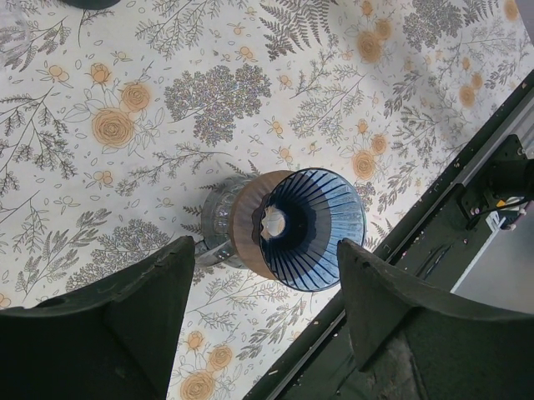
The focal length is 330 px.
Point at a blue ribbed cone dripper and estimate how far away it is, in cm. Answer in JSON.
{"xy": [314, 208], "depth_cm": 29.5}
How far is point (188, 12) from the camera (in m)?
0.36
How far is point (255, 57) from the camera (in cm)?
39.8
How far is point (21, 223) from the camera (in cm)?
30.2
